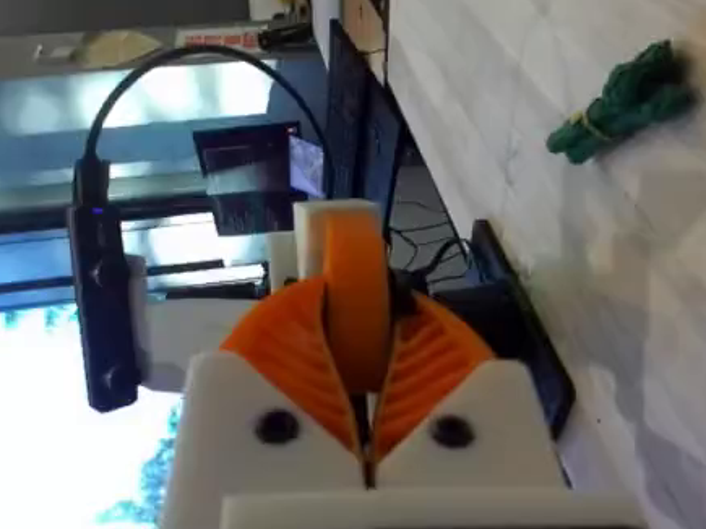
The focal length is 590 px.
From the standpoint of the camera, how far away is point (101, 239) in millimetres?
348

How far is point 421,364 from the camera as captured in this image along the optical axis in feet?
0.533

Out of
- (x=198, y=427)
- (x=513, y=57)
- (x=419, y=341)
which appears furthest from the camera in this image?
(x=513, y=57)

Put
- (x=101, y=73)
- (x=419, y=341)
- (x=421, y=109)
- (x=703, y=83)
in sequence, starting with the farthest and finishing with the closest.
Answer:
(x=101, y=73)
(x=421, y=109)
(x=703, y=83)
(x=419, y=341)

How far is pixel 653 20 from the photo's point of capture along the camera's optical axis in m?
0.285

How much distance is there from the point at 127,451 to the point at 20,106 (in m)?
1.914

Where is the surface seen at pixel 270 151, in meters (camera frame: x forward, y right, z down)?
(2.018, -0.281, -0.383)

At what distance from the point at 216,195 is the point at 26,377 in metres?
1.982

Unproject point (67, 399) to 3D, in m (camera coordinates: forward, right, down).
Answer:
(3.242, -1.559, 0.741)

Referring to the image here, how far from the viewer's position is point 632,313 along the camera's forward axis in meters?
0.332

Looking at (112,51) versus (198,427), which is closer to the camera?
(198,427)

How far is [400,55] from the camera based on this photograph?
2.685 ft

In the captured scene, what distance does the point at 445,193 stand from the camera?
67.6cm

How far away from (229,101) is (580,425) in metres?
3.109

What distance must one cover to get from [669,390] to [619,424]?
0.060m

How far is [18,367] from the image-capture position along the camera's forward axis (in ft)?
10.755

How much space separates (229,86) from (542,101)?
9.822ft

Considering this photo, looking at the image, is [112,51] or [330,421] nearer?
[330,421]

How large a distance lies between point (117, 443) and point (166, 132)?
5.657 feet

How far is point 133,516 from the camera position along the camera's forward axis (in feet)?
10.024

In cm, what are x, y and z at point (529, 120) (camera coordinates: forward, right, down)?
(43.5, 12.9, -10.5)

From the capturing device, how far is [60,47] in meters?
3.128

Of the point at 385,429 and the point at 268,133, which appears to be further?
the point at 268,133
